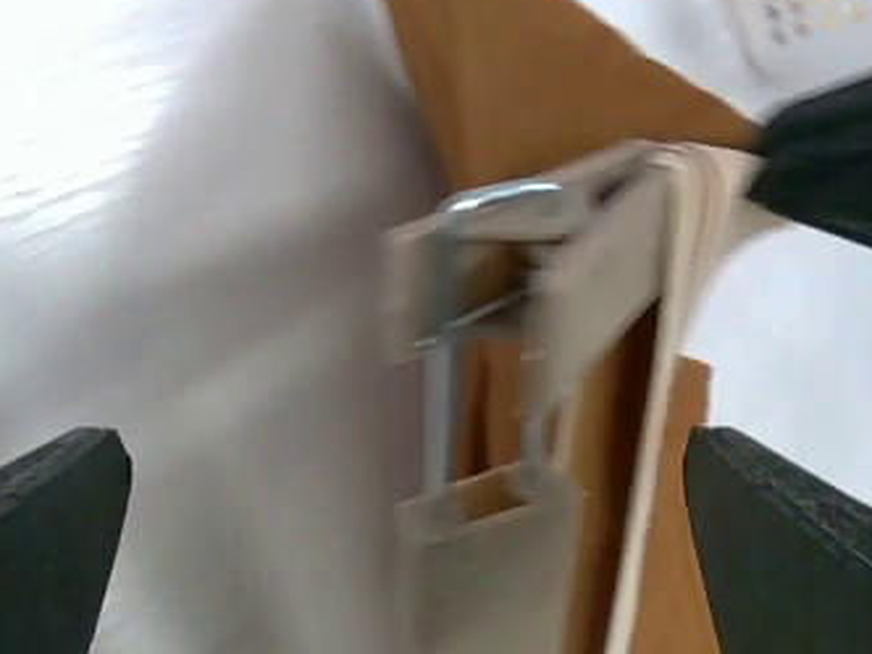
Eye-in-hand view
- Do we move right or left to line up with the pale cream garment at x=713, y=219?
- Right.
- What depth does the camera see the pale cream garment at x=713, y=219 at?
- About 6.4 in.
